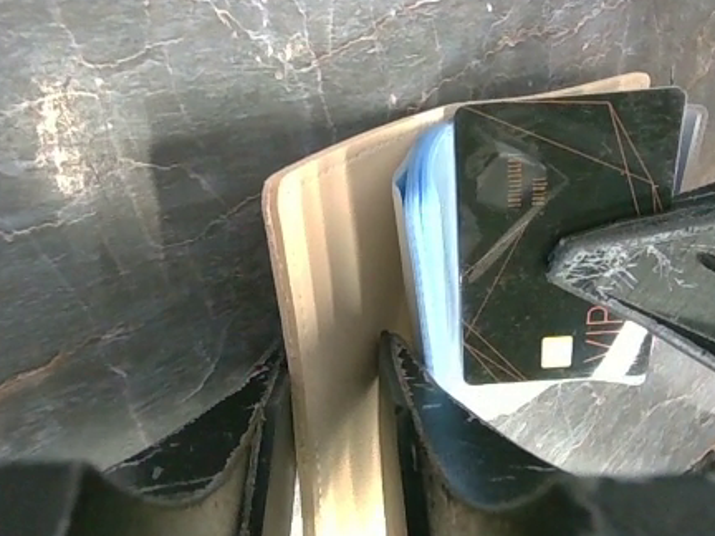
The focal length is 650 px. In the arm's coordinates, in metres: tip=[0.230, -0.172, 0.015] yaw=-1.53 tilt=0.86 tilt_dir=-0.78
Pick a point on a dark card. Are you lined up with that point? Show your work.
Dark card: at (558, 167)
Where the gripper would land, going straight down: (337, 353)
Gap right in the image ≈ 0.059 m
Gap up in the image ≈ 0.039 m
Image right, in the arm's axes = (cos(yaw), sin(yaw)) = (cos(-1.53), sin(-1.53)) = (0.041, -0.999)
Image up, in the arm's axes = (-sin(yaw), cos(yaw)) = (0.999, 0.041)
Move = gap right × image right + gap up × image up = 0.059 × (0.041, -0.999) + 0.039 × (0.999, 0.041) = (0.041, -0.057) m
Goal = tip + move = (0.230, -0.172) + (0.041, -0.057) = (0.271, -0.229) m
Length of the move = √(0.041² + (-0.057)²) = 0.070 m
Lined up (within 0.02 m)? 0.070 ≥ 0.02, so no
